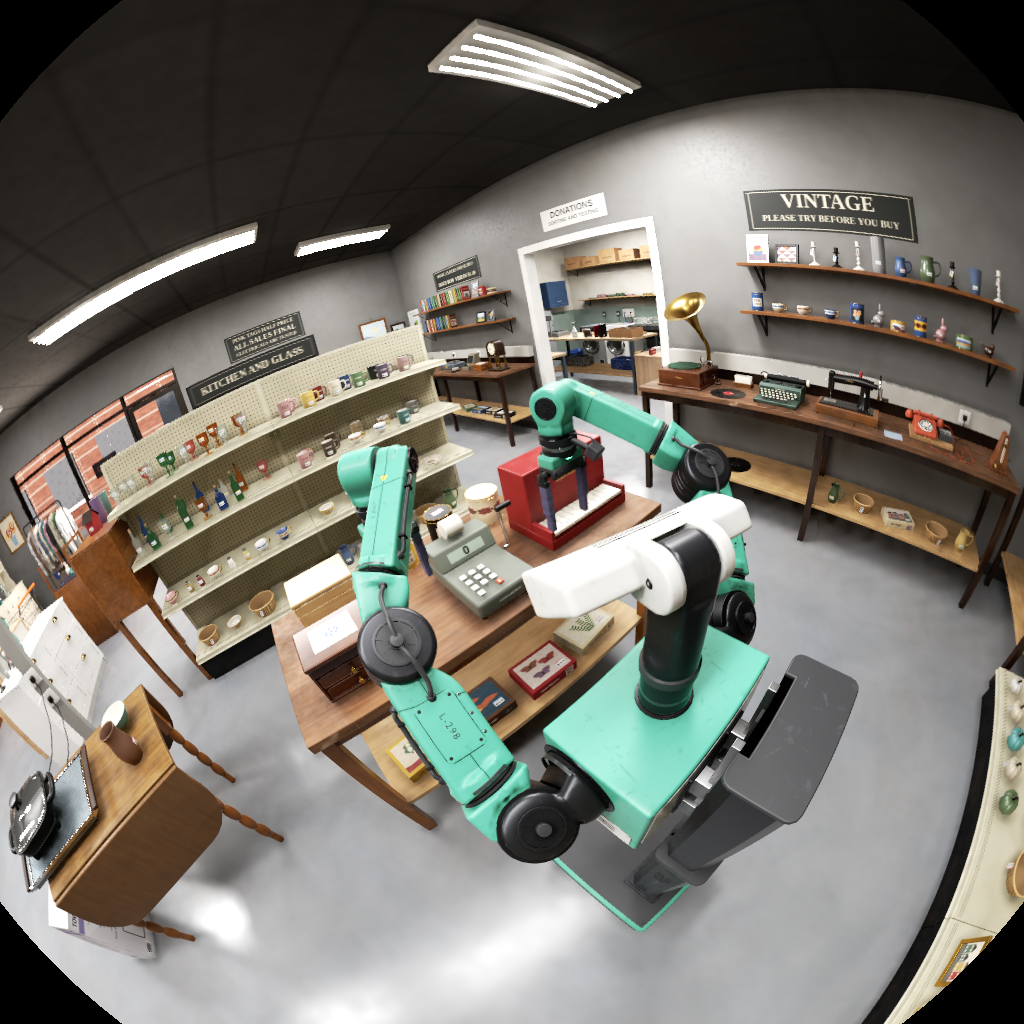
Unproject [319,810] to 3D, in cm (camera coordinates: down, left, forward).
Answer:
(133.1, 85.8, 121.7)

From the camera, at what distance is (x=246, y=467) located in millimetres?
2101

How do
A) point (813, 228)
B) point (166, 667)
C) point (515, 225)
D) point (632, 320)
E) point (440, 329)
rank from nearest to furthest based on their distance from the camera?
point (813, 228) → point (166, 667) → point (515, 225) → point (440, 329) → point (632, 320)

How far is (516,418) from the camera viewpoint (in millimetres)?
4337

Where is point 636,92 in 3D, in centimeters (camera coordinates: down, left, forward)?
(-272.8, -81.0, 135.0)

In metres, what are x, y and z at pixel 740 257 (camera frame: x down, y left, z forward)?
(-1.773, -1.592, 1.964)

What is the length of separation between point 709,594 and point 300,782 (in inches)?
78.66

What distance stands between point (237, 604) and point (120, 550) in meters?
1.00

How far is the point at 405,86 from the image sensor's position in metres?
1.11

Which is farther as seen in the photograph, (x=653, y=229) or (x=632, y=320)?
(x=632, y=320)

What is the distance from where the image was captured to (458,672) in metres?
1.51

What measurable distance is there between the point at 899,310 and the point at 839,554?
1638mm

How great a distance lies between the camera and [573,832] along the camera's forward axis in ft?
1.00

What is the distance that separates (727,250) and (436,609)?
9.523 feet

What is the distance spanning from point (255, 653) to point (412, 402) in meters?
2.08

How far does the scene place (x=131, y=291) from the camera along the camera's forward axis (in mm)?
1894

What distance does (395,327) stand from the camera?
6.02 m

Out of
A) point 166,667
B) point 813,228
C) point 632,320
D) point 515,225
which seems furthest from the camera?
point 632,320

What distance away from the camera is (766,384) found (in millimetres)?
2022

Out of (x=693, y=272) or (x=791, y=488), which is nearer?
(x=791, y=488)

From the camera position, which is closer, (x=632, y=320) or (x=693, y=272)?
(x=693, y=272)

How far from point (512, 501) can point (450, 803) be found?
123.9 centimetres

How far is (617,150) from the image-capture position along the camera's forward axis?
208.6cm
